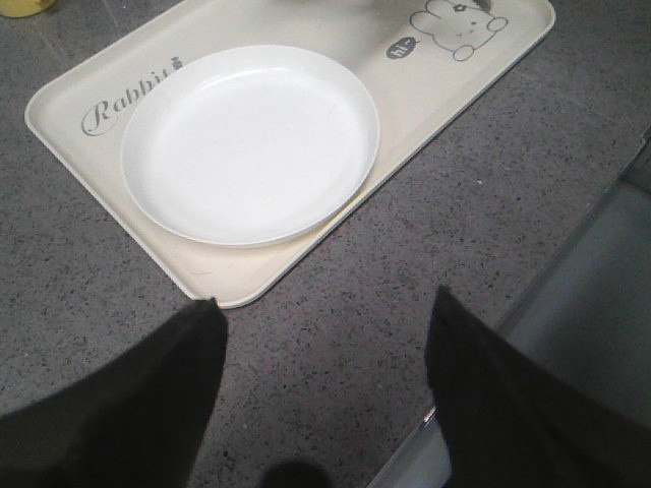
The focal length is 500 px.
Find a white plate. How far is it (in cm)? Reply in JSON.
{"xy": [251, 144], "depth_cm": 37.2}
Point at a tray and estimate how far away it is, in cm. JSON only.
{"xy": [425, 56], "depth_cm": 41.2}
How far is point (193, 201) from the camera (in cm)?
34.8
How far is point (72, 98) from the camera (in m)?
0.416
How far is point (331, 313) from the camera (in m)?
0.302
